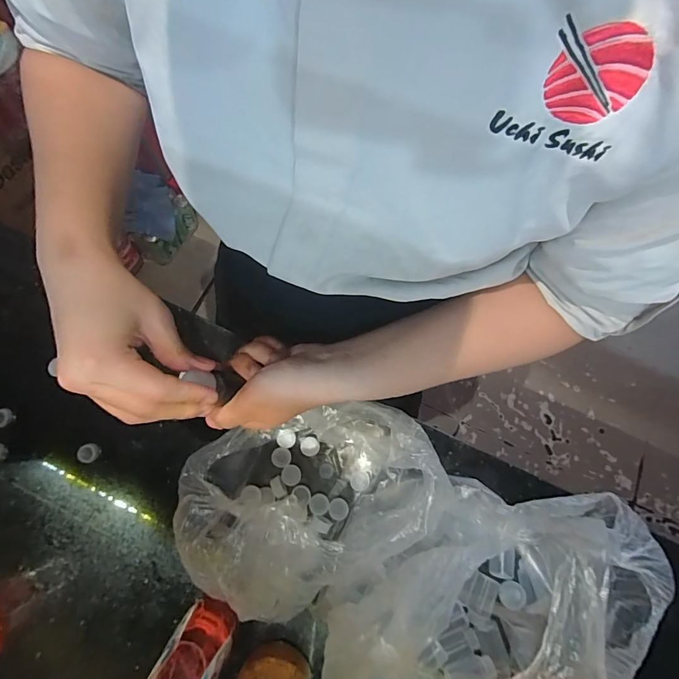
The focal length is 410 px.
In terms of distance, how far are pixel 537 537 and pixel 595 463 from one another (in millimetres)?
1242

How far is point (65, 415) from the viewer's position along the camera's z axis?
58.4cm

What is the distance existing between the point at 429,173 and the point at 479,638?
21.73 inches

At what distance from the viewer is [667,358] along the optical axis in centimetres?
153.0

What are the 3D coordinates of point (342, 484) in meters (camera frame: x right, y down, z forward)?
(0.003, 0.194, 0.560)

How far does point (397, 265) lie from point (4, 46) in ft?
4.163

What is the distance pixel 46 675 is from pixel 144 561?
151mm

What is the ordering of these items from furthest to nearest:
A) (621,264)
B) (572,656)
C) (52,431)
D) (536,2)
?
(52,431) > (572,656) > (621,264) > (536,2)

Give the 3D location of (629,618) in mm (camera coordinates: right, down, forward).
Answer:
(251, 241, 371)

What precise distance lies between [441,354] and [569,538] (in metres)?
0.176

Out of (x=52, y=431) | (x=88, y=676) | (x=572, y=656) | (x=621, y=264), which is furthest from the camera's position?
(x=52, y=431)

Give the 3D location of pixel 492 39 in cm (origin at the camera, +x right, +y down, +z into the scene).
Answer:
(6.3, -12.3, 16.2)

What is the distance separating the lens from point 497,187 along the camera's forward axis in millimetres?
216

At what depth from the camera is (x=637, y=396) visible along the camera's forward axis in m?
1.489

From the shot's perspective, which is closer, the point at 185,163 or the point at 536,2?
the point at 536,2

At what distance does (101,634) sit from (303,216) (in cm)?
56.8

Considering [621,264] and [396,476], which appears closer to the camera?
[621,264]

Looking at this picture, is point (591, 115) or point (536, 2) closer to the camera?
point (536, 2)

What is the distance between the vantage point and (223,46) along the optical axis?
209mm

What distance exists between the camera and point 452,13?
0.523ft

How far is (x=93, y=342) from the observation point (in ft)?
0.846

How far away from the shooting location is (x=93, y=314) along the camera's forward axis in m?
0.267

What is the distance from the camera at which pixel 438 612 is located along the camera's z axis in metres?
0.346
